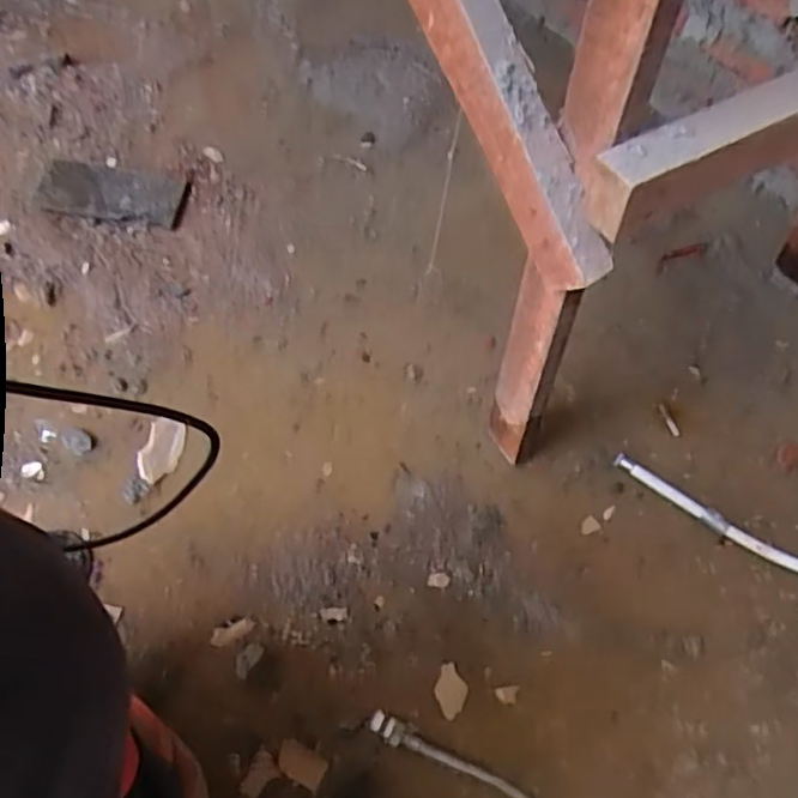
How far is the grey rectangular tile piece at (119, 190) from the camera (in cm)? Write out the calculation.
Opposite edges: (39, 182), (181, 206)
True size ≈ 19.7 cm
Size in the image = √((181 - 39)² + (206 - 182)²) = 144 px
Focal length ≈ 740 px
Distance from the camera = focal length × true size / size in the image = 740 × 19.7 / 144 = 101.2 cm
